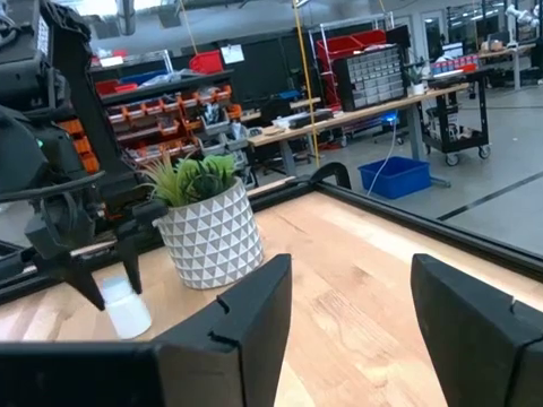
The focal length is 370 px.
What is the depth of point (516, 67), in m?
4.77
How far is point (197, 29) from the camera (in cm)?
438.1
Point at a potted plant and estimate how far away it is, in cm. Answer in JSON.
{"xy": [208, 230], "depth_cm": 47.1}
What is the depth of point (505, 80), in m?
5.21
